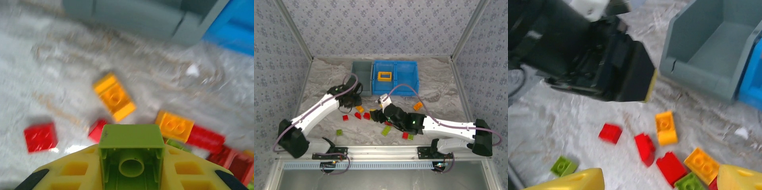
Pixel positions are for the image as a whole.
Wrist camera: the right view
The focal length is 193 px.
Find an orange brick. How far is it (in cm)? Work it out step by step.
Position in the image: (666, 127)
Edges: (662, 112), (668, 144)
Size in the image = sqrt((668 - 662)^2 + (144 - 112)^2) = 33 px
Physical size: about 5.8 cm
Depth = focal length * physical size / size in the image = 193 * 5.8 / 33 = 33.9 cm
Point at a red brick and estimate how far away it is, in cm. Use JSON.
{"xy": [610, 133], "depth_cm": 35.4}
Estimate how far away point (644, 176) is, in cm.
31.2
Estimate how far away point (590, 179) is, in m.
0.078
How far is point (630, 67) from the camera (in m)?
0.168
